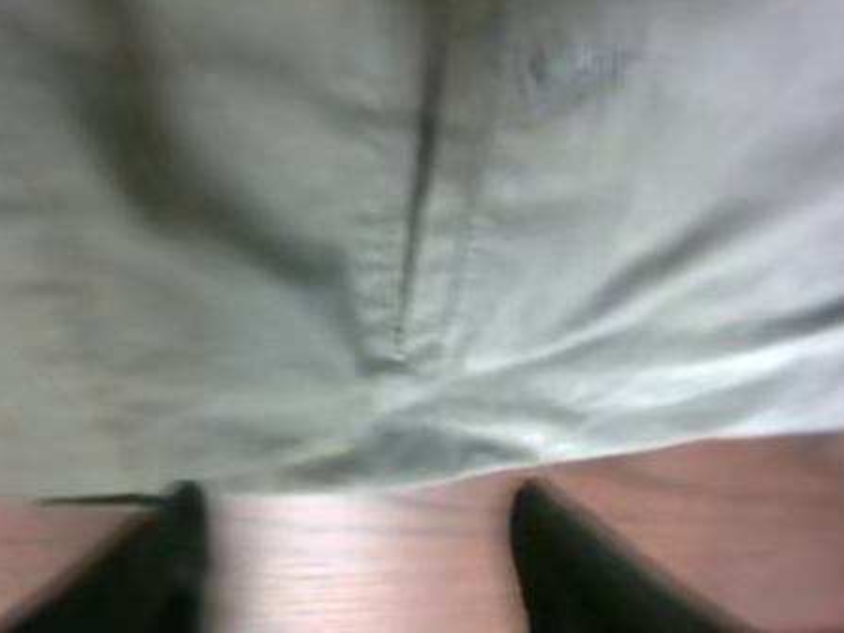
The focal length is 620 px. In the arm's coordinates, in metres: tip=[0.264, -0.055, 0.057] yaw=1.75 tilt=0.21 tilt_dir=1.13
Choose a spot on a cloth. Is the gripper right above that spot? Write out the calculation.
Cloth: at (303, 220)
Where the gripper would land: (308, 275)
Error right in the picture ~ 0.000 m
Error up in the picture ~ 0.015 m
Picture right, in the arm's axes = (cos(yaw), sin(yaw)) = (cos(1.75), sin(1.75)) = (-0.178, 0.984)
Picture up, in the arm's axes = (-sin(yaw), cos(yaw)) = (-0.984, -0.178)
Move = error right * picture right + error up * picture up = 0.000 * (-0.178, 0.984) + 0.015 * (-0.984, -0.178) = (-0.015, -0.003) m
New position = tip + move = (0.264, -0.055) + (-0.015, -0.003) = (0.249, -0.058) m
Length of the move = sqrt((-0.015)**2 + (-0.003)**2) = 0.015 m
Lined up (within 0.02 m)? 0.015 < 0.02, so yes
